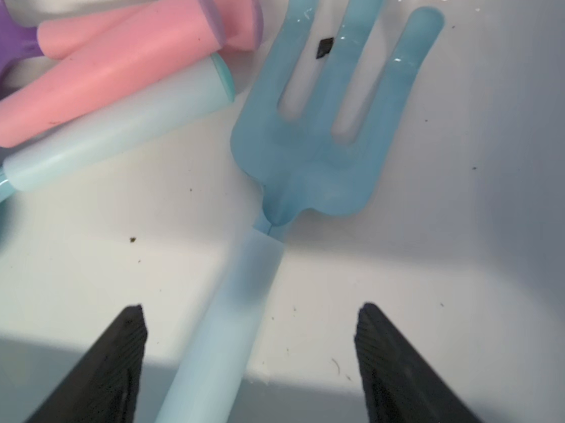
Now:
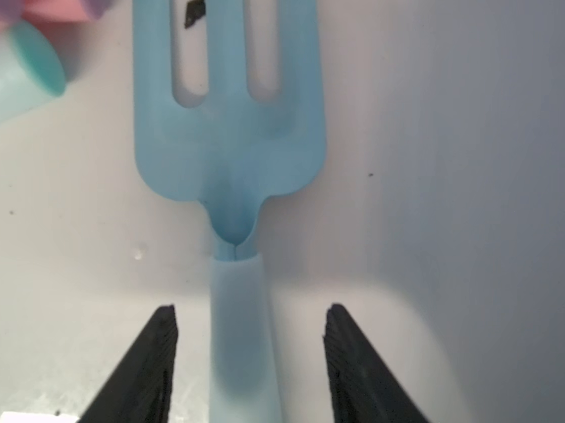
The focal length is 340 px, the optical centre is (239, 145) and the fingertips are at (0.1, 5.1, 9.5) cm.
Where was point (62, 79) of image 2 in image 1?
[233, 91]
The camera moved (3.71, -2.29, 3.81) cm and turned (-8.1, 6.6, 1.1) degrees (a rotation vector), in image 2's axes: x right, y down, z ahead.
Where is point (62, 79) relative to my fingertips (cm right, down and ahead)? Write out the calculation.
Match in image 1: (233, 91)
Lens distortion: small
With the camera's turn undone = (233, 91) rotated by (8.1, -6.6, -1.1) degrees = (191, 40)
Shift in x = 191 - 62 = 129 px
Pixels from centre = 191 - 239 = -48 px
Depth = (focal length * move right - pixels from centre * move ahead) / shift = (340 * 3.71 - (-48) * 3.81) / 129 = (1261.4 - (-182.88)) / 129 = 1444.28 / 129 = 11.2 cm
Right of the camera ~ -5.9 cm
Down from the camera ~ -2.0 cm
From the fingertips = (right, down, depth) - fingertips = (-5.9, -2.0, 11.2) - (0.1, 5.1, 9.5) = (-6.0, -7.1, 1.7) cm
If I closed now, would that point be between the fingertips? no
